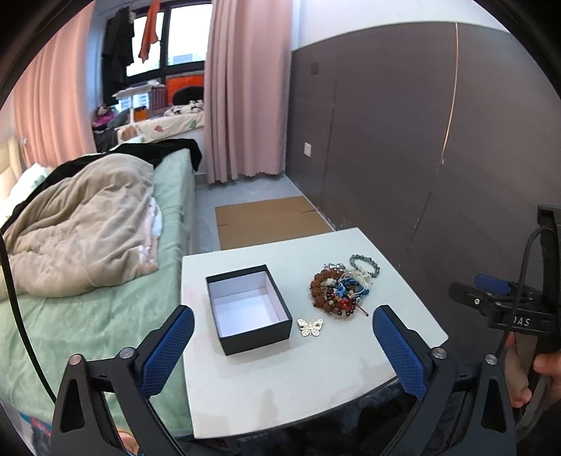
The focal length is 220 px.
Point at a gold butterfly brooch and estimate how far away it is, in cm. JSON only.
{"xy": [308, 328], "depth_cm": 32.7}
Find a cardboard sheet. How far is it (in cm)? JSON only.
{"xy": [269, 220], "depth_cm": 135.8}
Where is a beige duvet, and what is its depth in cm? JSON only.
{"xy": [100, 219], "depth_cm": 42.5}
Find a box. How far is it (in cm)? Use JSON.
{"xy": [252, 315], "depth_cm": 34.0}
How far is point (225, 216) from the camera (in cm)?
137.8
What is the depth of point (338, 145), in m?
1.085
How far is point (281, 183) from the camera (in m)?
1.813
